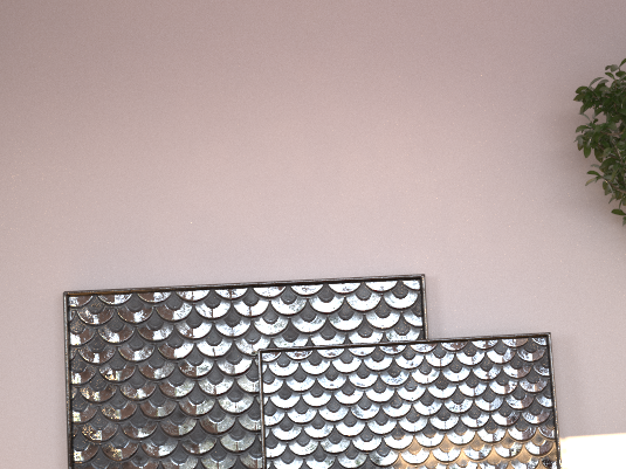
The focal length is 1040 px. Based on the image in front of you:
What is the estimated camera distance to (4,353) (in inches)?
145

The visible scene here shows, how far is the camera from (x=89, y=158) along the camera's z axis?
3734mm

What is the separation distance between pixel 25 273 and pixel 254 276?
0.79m

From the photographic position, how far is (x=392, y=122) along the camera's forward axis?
12.4 ft

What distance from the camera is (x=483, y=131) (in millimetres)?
3783

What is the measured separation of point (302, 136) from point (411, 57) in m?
0.49

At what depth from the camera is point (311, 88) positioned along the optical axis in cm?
377

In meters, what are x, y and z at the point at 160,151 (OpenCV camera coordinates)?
(-0.54, -0.29, 3.74)

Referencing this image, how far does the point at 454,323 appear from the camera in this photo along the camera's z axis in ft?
12.3

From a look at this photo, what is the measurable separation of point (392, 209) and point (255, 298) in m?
0.59

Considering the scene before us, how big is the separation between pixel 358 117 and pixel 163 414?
4.12 feet

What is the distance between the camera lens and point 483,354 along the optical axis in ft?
11.7

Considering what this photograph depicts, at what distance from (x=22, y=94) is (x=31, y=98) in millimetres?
32

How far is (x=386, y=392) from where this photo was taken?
3544mm

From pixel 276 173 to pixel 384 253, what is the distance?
482 millimetres

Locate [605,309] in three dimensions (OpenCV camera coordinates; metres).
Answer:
(1.08, 0.28, 3.77)

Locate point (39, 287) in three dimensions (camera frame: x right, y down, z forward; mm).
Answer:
(-950, 185, 3708)

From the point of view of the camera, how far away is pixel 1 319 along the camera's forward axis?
12.1ft
